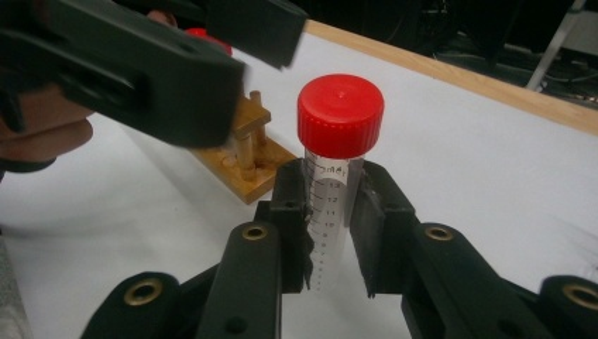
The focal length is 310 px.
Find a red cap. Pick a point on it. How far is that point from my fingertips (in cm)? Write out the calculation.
Where the fingertips would meet: pixel (322, 187), depth ≈ 11.2 cm
Red cap: pixel (342, 100), depth ≈ 5.9 cm
Forward = object depth - fingertip depth = 5.9 - 11.2 = -5.3 cm
Right of the fingertips ≈ 0.0 cm
Down from the fingertips ≈ -2.0 cm
Total distance = √(forward² + right² + down²) = √((-5.3)² + 0.0² + (-2.0)²) = 5.7 cm
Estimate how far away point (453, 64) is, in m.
1.759
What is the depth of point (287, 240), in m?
0.077
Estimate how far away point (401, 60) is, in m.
0.518
